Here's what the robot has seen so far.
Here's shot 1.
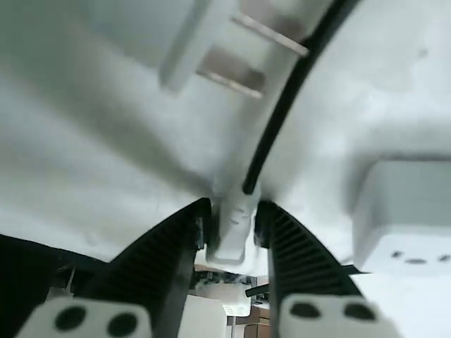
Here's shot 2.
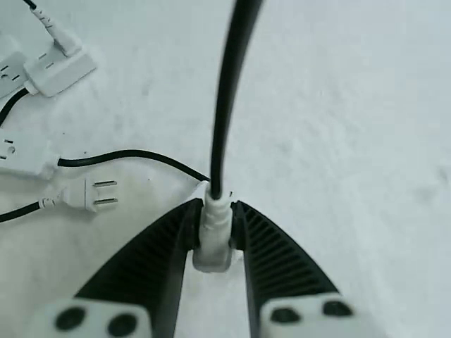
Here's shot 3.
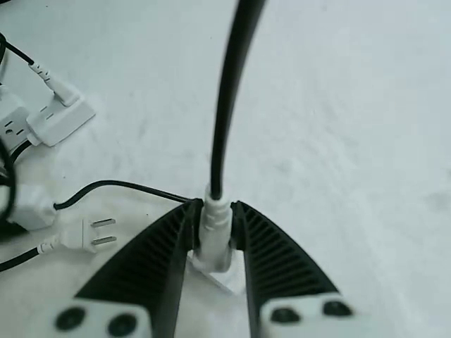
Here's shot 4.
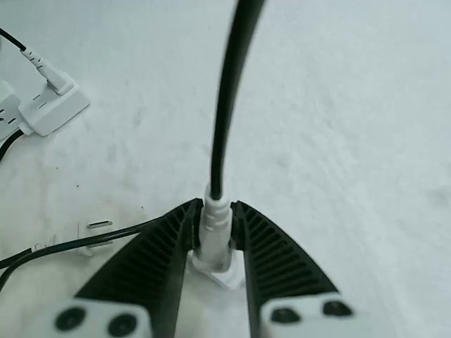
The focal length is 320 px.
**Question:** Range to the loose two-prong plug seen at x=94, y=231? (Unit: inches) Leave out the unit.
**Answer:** 8.3

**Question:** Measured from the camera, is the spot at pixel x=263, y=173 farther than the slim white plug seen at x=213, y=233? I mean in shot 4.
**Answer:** Yes

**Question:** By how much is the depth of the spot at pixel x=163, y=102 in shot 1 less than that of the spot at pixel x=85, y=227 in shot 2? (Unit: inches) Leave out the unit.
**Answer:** 5.5

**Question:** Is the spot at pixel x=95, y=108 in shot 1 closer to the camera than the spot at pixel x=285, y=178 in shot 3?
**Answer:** Yes

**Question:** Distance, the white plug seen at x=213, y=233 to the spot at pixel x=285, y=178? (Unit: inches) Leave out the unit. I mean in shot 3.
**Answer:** 3.8

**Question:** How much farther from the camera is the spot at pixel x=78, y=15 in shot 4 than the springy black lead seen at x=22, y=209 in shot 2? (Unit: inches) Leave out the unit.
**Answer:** 3.7

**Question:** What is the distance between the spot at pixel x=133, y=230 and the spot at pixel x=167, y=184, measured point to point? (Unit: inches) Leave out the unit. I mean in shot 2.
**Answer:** 1.5

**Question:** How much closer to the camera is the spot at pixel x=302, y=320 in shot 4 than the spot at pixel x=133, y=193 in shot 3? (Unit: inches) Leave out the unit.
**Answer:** 6.1

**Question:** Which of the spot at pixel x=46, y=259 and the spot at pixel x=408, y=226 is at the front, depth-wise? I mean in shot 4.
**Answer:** spot at pixel x=408, y=226

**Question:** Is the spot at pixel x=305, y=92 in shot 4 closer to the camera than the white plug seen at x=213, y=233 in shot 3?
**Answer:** No

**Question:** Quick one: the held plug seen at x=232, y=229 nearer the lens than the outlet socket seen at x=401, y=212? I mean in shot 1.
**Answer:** No

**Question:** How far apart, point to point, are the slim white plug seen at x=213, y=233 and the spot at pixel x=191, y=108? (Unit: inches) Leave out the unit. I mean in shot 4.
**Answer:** 5.5

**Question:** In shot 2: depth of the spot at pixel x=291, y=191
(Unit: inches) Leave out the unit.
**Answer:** 8.4

